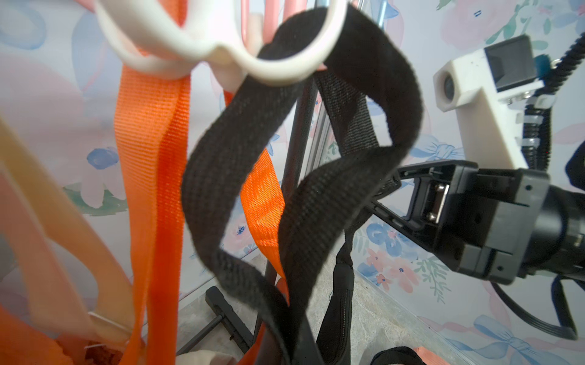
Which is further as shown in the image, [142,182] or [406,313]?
[406,313]

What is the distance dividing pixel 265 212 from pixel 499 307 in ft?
1.942

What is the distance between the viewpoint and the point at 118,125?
0.286 ft

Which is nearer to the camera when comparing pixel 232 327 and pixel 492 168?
pixel 492 168

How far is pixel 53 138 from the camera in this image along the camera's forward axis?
21.9cm

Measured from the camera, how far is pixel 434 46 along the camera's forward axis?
0.393 m

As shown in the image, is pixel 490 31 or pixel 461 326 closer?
pixel 490 31

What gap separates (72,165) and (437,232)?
1.227 ft

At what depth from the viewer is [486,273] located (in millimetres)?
125

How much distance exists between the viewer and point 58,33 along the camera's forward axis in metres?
0.193

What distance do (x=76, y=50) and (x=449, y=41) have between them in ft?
1.817

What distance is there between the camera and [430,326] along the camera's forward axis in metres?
0.558

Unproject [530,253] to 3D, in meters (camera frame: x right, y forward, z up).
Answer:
(0.160, 0.135, -0.042)

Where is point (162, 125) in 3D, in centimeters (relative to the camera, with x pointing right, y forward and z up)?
(-4.8, 7.7, 2.1)

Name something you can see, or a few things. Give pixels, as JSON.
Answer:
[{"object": "white hook", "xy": [221, 53]}]

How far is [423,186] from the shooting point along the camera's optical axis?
15.6 cm

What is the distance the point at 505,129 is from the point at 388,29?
1.366ft

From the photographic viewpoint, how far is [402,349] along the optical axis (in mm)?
412
